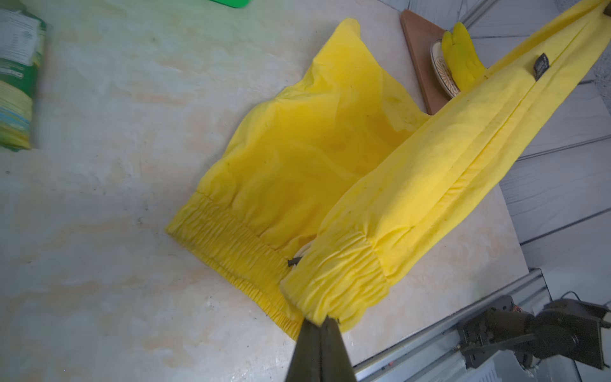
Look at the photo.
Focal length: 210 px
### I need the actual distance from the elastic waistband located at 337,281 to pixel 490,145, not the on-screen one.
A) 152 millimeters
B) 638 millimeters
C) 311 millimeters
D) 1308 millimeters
A) 152 millimeters

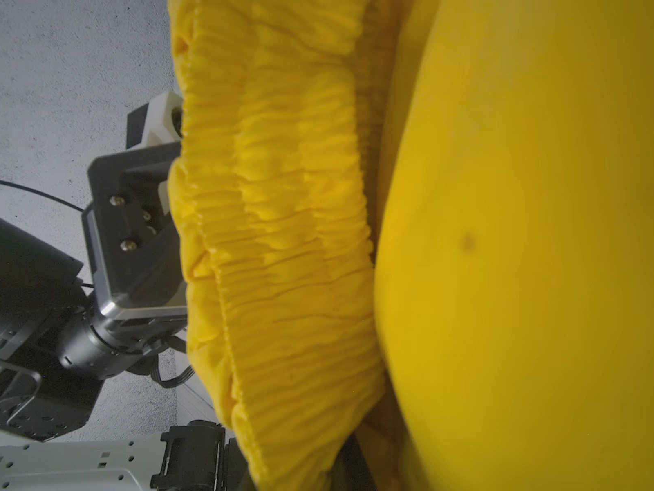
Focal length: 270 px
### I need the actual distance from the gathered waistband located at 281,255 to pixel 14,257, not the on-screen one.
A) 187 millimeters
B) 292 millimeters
A) 187 millimeters

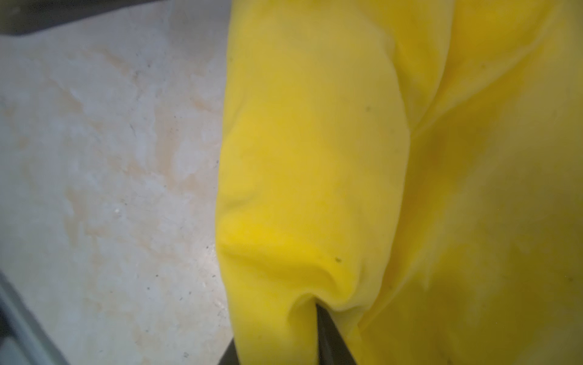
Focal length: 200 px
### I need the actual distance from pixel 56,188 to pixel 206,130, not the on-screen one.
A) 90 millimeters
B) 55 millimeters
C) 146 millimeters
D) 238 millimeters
C) 146 millimeters

